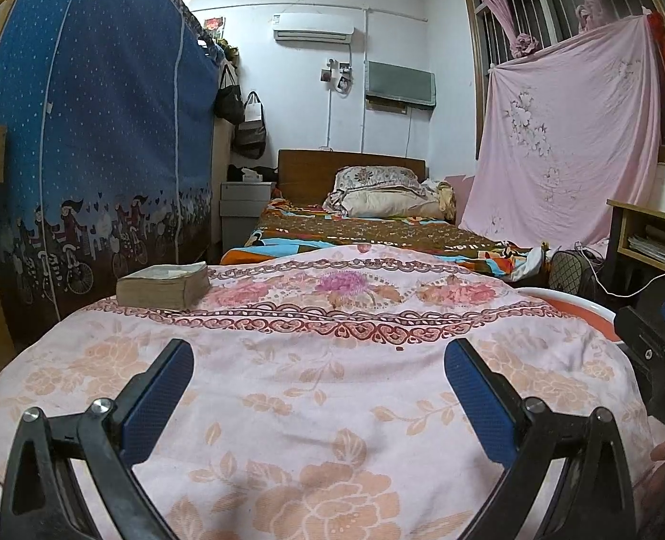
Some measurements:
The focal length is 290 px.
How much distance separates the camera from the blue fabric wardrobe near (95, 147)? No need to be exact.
578 millimeters.
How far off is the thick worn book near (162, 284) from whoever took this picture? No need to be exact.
274 millimeters.
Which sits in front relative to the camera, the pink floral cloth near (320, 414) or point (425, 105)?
The pink floral cloth near (320, 414).
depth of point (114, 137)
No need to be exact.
658 millimeters.
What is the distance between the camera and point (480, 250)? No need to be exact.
1203 millimeters.
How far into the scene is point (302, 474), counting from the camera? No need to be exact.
108 millimeters.
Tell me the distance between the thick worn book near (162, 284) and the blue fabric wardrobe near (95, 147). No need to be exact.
680 millimeters.
